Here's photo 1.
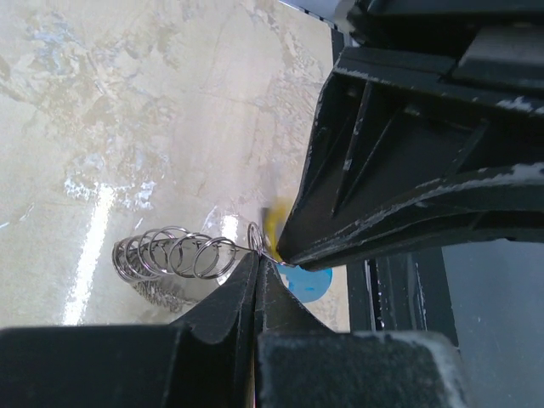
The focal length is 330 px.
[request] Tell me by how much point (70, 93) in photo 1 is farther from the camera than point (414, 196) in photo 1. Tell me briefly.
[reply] It's 22.7 centimetres farther away.
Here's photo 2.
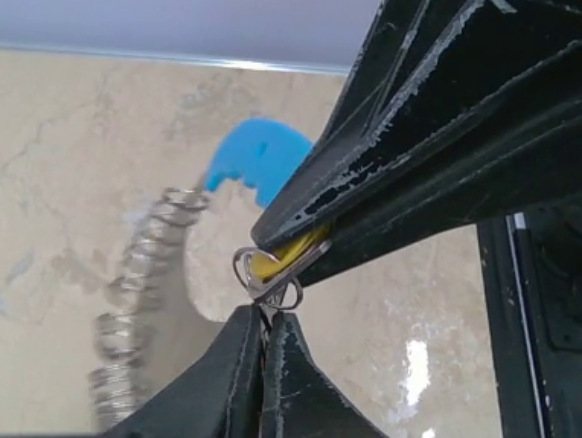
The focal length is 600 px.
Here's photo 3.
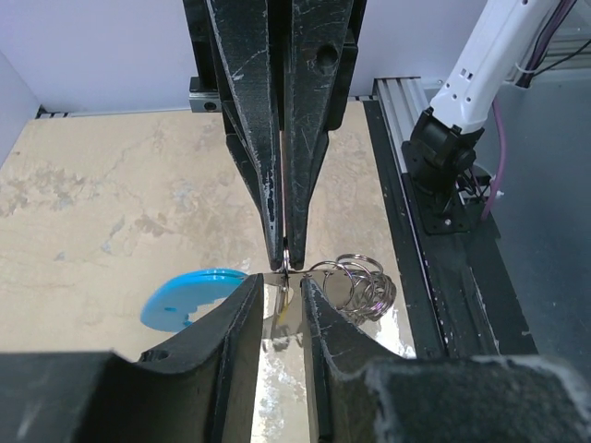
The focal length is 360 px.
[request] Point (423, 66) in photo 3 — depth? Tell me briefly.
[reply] That's 75.1 centimetres.
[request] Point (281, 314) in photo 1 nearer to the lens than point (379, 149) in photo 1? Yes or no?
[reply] Yes
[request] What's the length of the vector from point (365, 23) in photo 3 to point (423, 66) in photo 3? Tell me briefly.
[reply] ~16.3 centimetres
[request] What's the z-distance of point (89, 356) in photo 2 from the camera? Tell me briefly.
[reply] It's 51.7 centimetres away.
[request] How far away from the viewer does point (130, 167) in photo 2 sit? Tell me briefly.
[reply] Roughly 63.2 centimetres.
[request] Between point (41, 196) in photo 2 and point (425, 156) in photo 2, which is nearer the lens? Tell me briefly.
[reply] Pretty sure it's point (425, 156) in photo 2.
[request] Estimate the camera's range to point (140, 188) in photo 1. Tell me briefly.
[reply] That's 31.3 centimetres.
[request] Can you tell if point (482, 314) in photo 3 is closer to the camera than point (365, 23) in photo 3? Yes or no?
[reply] Yes
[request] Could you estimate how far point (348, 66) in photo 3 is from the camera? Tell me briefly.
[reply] That's 15.5 centimetres.
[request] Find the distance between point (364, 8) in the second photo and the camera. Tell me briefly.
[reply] Roughly 70.3 centimetres.
